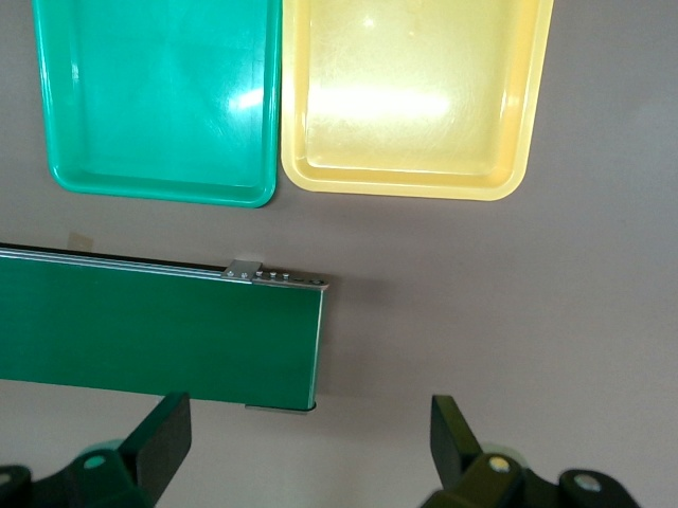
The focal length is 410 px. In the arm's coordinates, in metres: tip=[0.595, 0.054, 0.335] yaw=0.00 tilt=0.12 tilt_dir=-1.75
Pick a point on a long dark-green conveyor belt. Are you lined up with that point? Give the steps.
Long dark-green conveyor belt: pixel (148, 328)
Going straight down, the gripper lands at: (335, 240)
Offset right in the image ≈ -0.206 m
Offset up in the image ≈ -0.083 m
Image right, in the arm's axes = (cos(yaw), sin(yaw)) = (cos(0.00), sin(0.00)) = (1.000, 0.000)
Image up, in the arm's axes = (-sin(yaw), cos(yaw)) = (0.000, 1.000)
Move = offset right · image right + offset up · image up = -0.206 · (1.000, 0.000) + (-0.083) · (0.000, 1.000) = (-0.206, -0.083) m
Target = tip + move = (0.595, 0.054) + (-0.206, -0.083) = (0.389, -0.029) m
Length of the move = √((-0.206)² + (-0.083)²) = 0.222 m
Lined up (within 0.02 m)? 0.222 ≥ 0.02, so no
